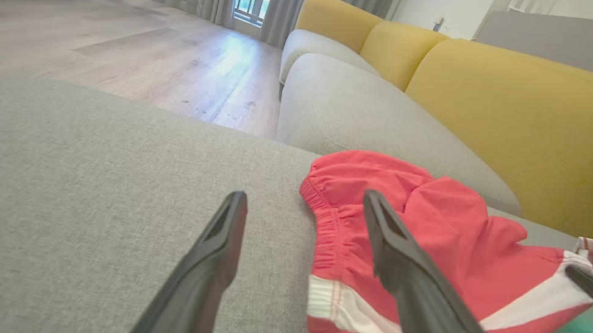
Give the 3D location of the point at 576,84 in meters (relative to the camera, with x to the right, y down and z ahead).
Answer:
(0.718, -0.212, 0.728)

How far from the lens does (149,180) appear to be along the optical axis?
238 mm

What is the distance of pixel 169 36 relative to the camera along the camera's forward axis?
2167 millimetres

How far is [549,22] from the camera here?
1.210 meters

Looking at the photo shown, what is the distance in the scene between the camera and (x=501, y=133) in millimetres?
883

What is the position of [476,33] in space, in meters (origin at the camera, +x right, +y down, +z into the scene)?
(1.026, -0.764, 1.678)

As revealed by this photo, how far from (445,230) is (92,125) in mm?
329

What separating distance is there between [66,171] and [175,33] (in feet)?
8.065

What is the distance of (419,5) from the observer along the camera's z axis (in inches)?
101.30

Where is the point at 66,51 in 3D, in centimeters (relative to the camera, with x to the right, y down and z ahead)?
(-102.9, -51.7, 133.5)

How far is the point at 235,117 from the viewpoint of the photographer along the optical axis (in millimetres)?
1364

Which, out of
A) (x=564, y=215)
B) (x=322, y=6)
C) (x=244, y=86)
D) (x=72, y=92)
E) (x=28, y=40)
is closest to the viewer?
(x=72, y=92)

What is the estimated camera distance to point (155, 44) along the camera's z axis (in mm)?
1915

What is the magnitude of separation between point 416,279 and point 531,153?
0.911 meters

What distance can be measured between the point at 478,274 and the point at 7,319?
32.5 cm

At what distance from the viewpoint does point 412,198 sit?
26.8 cm

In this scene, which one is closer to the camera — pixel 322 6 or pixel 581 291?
pixel 581 291

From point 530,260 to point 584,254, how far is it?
187 mm

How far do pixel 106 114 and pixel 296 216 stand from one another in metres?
0.234

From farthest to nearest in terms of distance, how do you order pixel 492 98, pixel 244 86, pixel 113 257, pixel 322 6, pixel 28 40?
pixel 322 6 → pixel 244 86 → pixel 28 40 → pixel 492 98 → pixel 113 257

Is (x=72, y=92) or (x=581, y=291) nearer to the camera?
(x=581, y=291)

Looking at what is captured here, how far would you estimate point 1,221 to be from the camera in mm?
167

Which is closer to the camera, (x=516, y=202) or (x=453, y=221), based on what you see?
(x=453, y=221)
